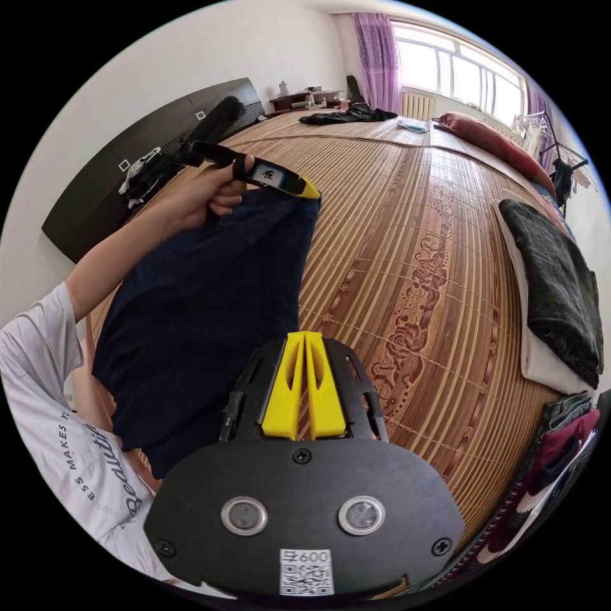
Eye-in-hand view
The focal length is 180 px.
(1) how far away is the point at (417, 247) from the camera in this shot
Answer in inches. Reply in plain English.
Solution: 10.6 in or so.
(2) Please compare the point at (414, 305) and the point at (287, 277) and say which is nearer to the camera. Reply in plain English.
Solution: Going with the point at (414, 305).
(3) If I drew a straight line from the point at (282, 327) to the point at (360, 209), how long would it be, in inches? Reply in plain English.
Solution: Best guess: 12.9 in.
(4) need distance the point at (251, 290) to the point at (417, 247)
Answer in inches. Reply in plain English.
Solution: 12.5 in
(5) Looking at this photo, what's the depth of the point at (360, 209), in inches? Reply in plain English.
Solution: Roughly 14.5 in from the viewpoint.
